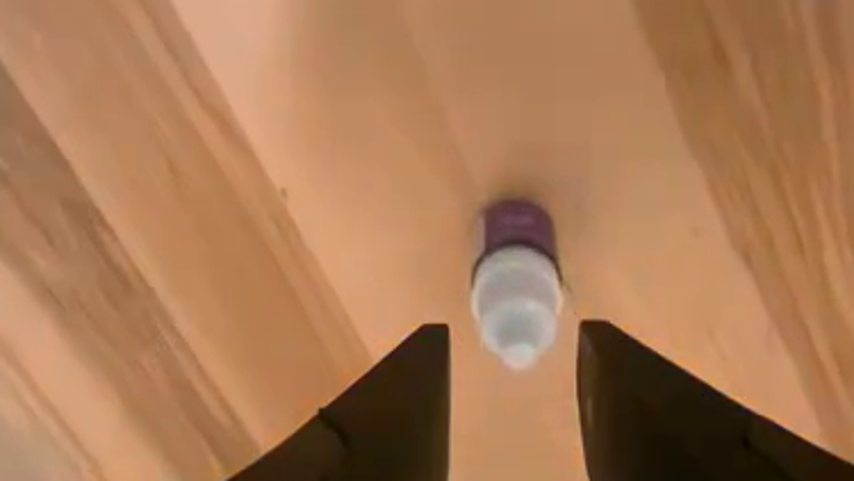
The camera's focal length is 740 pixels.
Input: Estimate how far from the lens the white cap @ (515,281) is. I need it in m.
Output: 0.141 metres
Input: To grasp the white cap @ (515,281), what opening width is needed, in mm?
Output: 16 millimetres
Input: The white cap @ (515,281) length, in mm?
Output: 24 millimetres
